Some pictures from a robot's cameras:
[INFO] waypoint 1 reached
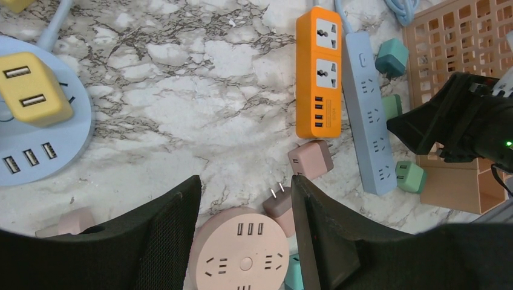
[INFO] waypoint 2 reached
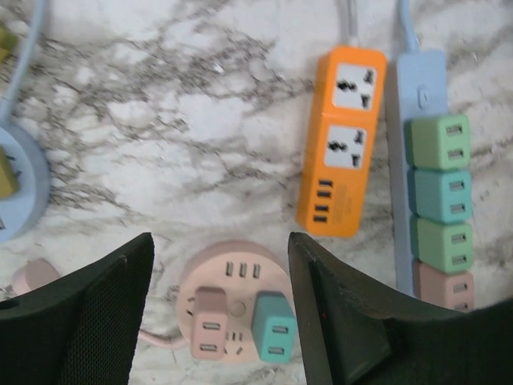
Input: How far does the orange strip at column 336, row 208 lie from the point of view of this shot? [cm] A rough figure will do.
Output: about 30 centimeters
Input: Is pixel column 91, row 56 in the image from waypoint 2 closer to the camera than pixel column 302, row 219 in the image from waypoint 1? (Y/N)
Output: N
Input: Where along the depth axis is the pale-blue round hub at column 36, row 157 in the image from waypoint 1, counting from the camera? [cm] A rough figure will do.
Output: about 19 centimeters
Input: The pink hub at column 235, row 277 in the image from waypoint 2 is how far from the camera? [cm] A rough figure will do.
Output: about 30 centimeters
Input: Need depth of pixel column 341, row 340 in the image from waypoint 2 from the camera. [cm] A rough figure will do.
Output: about 8 centimeters
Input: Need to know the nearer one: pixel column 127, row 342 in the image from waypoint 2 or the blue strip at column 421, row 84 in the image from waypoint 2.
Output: pixel column 127, row 342 in the image from waypoint 2
